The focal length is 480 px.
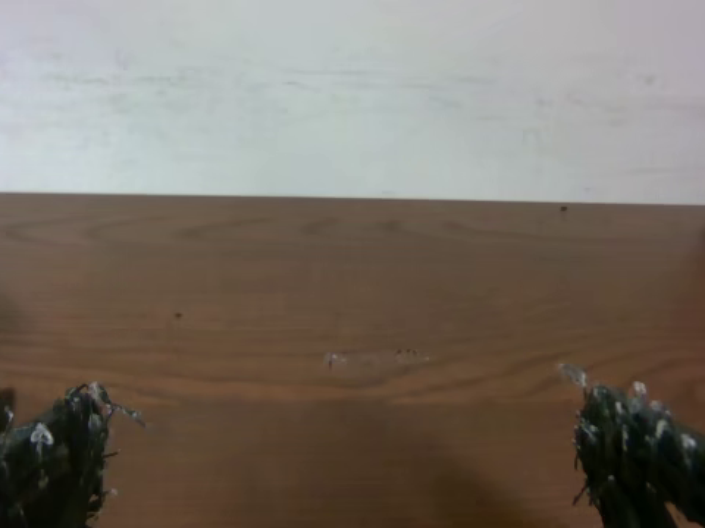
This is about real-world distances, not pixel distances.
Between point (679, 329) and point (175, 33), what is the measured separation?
574 mm

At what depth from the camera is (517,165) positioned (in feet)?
2.029

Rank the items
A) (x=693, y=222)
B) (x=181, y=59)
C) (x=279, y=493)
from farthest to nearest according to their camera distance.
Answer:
1. (x=693, y=222)
2. (x=181, y=59)
3. (x=279, y=493)

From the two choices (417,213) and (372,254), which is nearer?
(372,254)

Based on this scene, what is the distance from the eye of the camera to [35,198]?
569 millimetres

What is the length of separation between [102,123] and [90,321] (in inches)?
11.27

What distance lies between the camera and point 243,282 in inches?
17.34

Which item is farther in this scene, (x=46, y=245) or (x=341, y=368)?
(x=46, y=245)

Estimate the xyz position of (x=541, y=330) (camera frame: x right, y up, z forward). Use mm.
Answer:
(159, -56, 409)

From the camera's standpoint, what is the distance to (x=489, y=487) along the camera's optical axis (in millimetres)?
277

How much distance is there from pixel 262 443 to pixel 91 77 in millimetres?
464

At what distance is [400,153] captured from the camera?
0.597 m

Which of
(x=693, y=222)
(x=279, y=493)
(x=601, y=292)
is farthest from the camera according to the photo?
(x=693, y=222)

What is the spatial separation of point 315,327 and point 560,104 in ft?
1.377

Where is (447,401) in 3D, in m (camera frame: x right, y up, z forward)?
(0.065, -0.095, 0.332)

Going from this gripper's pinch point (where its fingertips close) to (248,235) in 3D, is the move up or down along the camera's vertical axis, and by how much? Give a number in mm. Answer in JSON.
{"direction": "up", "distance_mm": 66}

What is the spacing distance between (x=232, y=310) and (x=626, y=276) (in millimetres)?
394

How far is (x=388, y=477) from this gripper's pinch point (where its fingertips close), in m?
0.205

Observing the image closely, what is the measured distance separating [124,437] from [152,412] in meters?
0.023

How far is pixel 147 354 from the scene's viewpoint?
1.149 ft

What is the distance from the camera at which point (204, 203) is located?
0.586m

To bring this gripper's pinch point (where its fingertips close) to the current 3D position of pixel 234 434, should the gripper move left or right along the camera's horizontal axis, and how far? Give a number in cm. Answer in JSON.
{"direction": "left", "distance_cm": 6.9}

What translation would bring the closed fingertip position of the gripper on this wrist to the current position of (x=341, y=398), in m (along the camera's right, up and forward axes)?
(-0.003, -0.058, 0.232)

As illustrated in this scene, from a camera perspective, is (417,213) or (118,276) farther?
(417,213)

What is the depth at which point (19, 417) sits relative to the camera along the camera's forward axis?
0.291 metres

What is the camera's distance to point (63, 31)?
497mm

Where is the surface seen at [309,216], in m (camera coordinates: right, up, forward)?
(-0.052, 0.057, 0.570)
